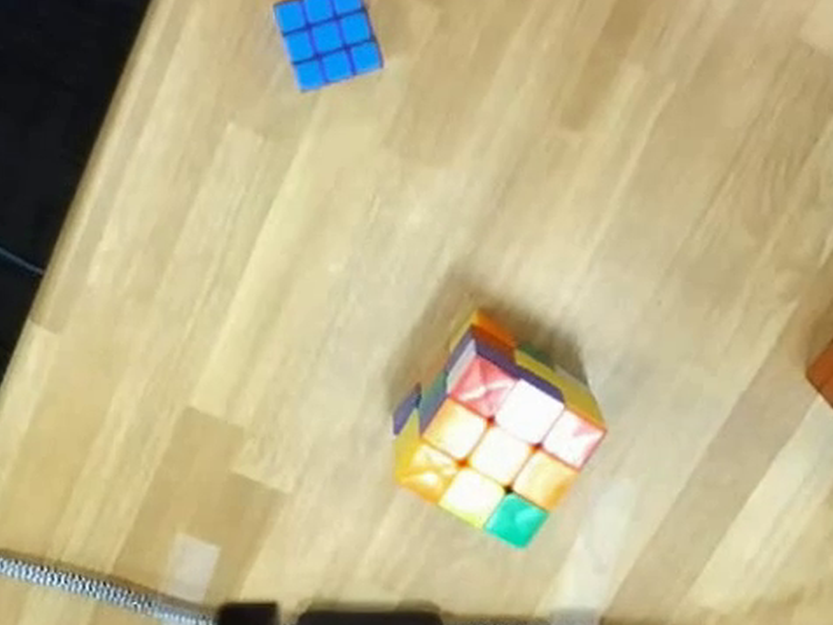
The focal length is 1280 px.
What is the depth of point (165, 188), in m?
0.473
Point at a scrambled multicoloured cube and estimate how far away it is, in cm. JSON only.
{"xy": [501, 424], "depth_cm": 44.1}
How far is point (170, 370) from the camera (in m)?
0.500
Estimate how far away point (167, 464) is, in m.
0.515
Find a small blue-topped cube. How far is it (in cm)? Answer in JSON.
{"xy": [329, 35], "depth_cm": 42.4}
